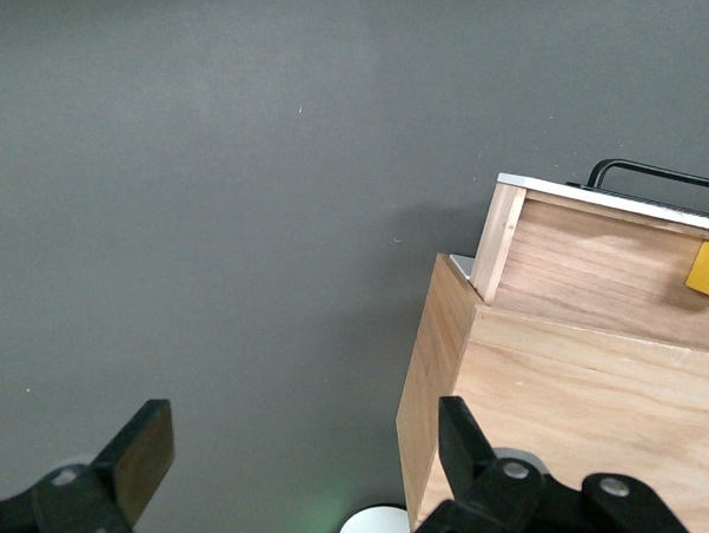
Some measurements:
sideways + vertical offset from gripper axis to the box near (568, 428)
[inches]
right 8.8 in and down 4.7 in
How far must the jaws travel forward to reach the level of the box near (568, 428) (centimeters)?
24.5 cm
